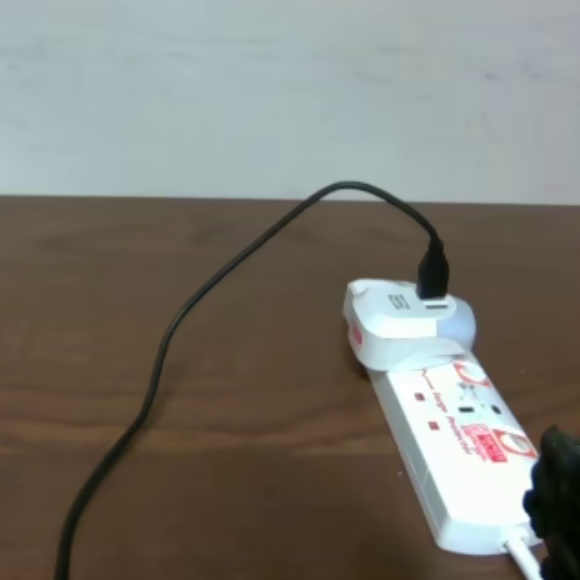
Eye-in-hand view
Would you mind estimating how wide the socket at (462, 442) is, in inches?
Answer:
2.5 in
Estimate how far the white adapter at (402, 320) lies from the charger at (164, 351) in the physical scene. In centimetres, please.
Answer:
15.0 cm
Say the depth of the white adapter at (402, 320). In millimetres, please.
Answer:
339 mm
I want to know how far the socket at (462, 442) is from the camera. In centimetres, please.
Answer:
29.8 cm
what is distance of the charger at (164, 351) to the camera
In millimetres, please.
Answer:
385 mm
